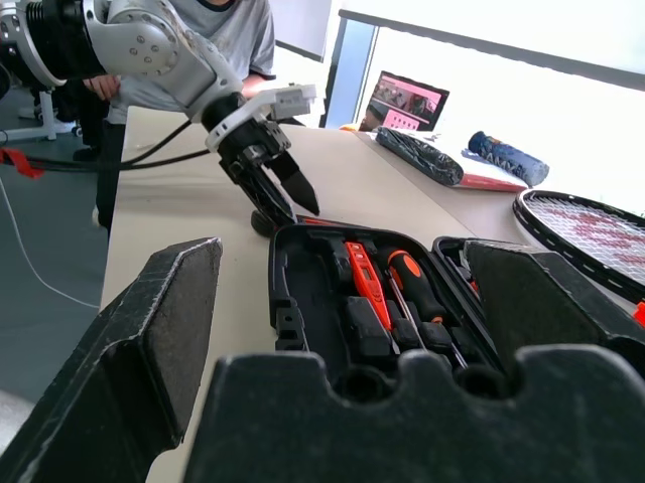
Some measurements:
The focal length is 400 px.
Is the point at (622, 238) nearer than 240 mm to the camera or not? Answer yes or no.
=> no
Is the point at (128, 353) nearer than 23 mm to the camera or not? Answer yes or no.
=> no
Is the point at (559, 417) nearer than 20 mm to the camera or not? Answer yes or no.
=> no
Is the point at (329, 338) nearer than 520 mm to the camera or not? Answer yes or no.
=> yes
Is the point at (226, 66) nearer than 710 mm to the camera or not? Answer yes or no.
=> yes
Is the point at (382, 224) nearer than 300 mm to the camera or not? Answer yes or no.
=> no
